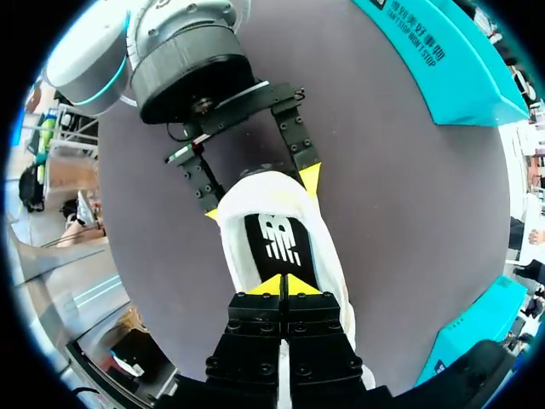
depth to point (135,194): 0.221 m
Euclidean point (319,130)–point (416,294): 0.285 m
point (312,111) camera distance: 0.194 m
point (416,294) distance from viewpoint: 0.206 m
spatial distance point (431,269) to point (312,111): 0.292 m
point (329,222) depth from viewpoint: 0.205 m
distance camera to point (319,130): 0.196 m
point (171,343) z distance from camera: 0.249 m
